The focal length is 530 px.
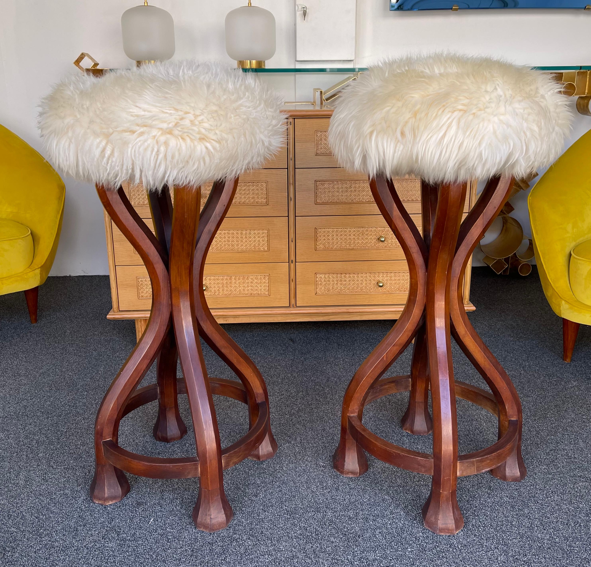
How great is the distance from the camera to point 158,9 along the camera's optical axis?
2.26 meters

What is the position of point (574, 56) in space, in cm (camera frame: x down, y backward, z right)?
(-109, -256, 134)

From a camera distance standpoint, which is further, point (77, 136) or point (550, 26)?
point (550, 26)

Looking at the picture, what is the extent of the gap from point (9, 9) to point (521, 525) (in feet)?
9.21

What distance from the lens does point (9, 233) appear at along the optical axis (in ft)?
6.23

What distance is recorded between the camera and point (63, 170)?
96 cm

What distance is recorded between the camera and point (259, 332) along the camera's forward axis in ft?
6.91

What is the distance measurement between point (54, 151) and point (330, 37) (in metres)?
1.75

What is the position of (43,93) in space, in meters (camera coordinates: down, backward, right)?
(-0.91, -2.54, -1.21)

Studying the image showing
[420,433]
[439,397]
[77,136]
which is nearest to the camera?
[77,136]

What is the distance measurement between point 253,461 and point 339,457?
21 centimetres

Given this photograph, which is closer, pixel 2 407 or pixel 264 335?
pixel 2 407

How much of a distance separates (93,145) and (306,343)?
1256mm

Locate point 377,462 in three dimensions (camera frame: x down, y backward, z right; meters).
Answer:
(0.44, -1.31, 0.20)

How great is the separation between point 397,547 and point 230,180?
31.1 inches

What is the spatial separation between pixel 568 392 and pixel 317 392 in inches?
30.0

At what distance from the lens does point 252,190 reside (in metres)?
1.80

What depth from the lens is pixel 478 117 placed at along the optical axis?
0.88 metres

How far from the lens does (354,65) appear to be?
2484 millimetres

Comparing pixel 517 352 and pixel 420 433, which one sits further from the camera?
pixel 517 352

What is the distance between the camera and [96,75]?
41.8 inches

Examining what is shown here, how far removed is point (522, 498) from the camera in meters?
1.17

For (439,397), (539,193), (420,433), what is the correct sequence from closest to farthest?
(439,397), (420,433), (539,193)
